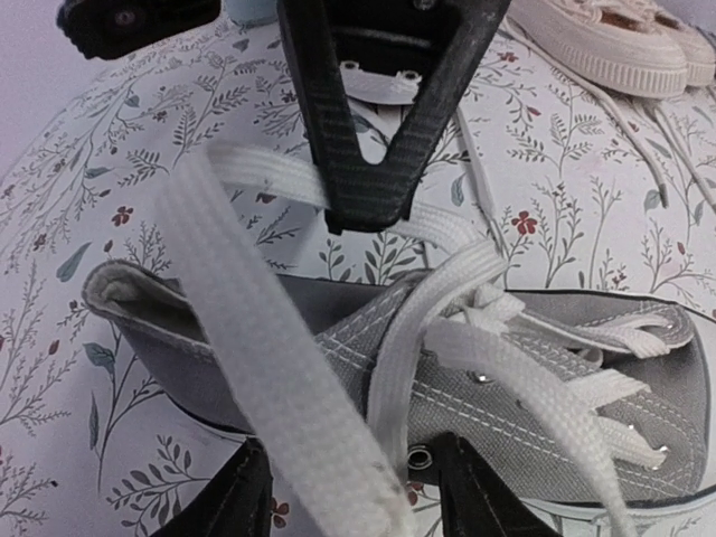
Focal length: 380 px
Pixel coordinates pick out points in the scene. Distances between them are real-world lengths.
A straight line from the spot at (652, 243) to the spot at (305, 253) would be 7.3 inches long.
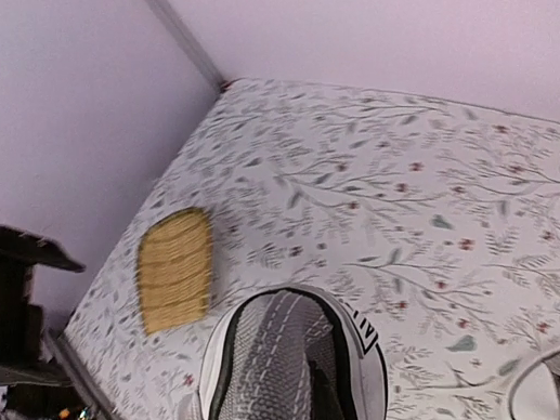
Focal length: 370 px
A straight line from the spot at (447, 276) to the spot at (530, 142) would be 9.2 inches long.
